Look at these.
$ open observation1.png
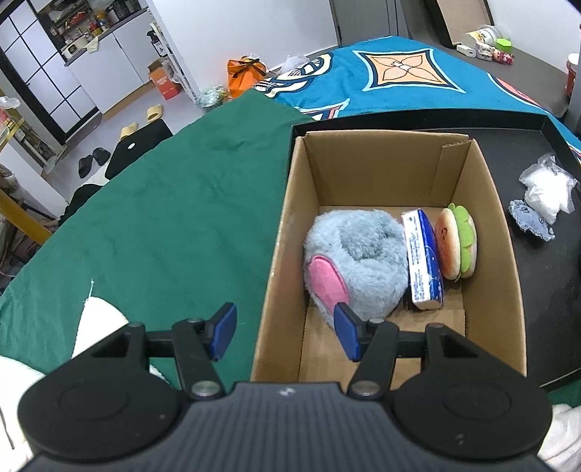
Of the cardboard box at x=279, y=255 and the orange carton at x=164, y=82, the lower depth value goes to the cardboard box.
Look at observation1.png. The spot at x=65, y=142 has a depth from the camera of 217.3 centimeters.
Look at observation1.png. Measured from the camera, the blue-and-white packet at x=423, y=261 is 18.2 centimeters away.
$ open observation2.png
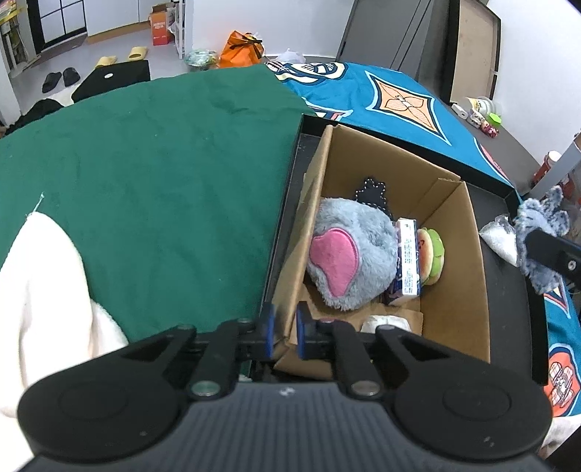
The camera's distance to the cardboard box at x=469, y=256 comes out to 20.6 centimeters.
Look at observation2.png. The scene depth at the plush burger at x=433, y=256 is 23.3 centimeters.
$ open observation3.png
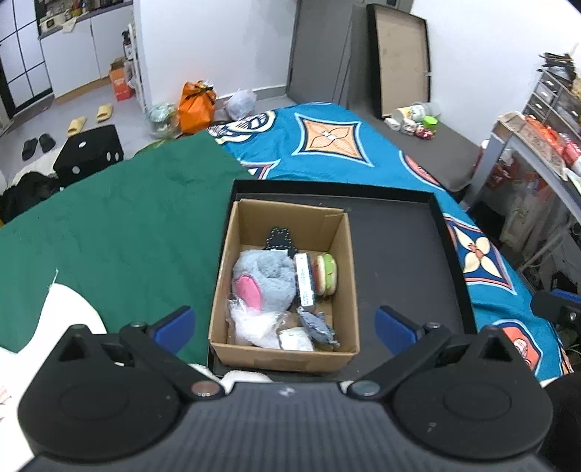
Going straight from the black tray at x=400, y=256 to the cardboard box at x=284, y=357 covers 30.0 centimeters.
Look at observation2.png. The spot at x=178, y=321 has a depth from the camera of 22.4 centimeters.
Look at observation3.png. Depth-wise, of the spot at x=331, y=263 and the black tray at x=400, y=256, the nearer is the spot at x=331, y=263.
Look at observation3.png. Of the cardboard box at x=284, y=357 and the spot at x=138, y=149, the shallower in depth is the cardboard box at x=284, y=357.
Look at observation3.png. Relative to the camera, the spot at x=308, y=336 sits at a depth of 32.1 centimeters.
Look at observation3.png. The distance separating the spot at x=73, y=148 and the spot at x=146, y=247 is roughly 96.3 centimeters.
